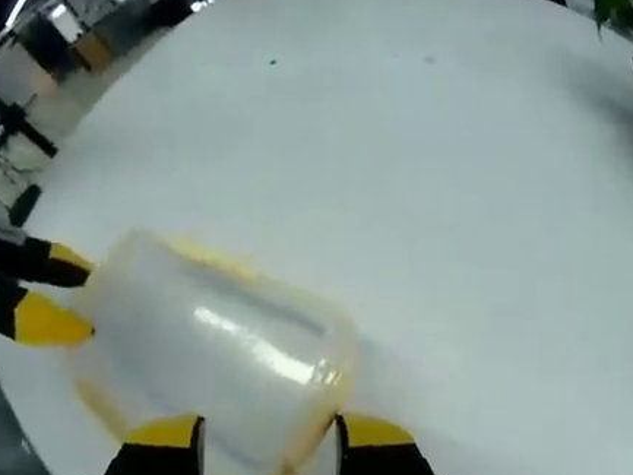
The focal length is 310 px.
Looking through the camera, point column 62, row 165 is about 44.8 cm away.
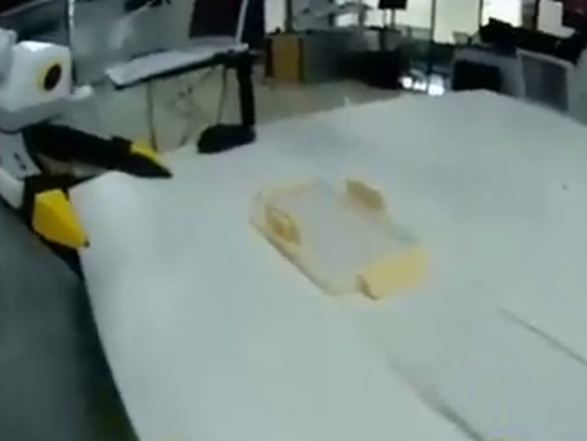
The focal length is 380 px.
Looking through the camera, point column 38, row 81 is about 23.3 cm away.
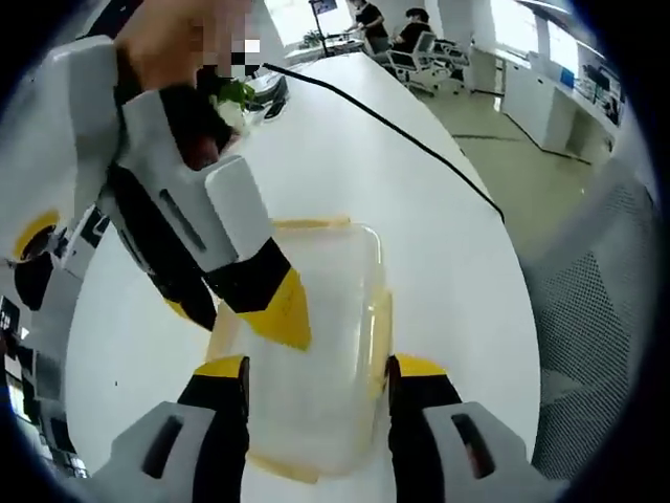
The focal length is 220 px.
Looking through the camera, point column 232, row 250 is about 6.1 cm away.
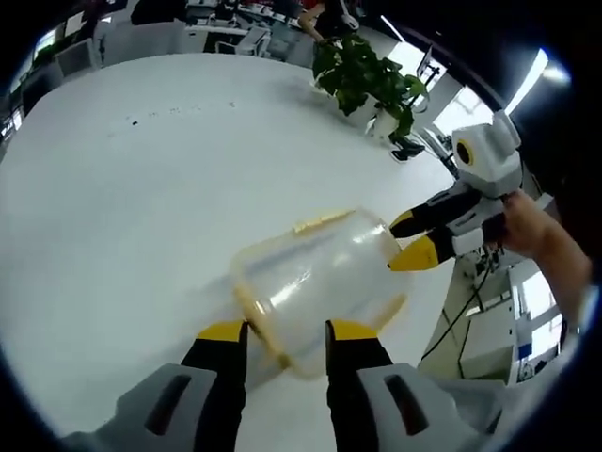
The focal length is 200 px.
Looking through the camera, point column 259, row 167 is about 28.2 cm away.
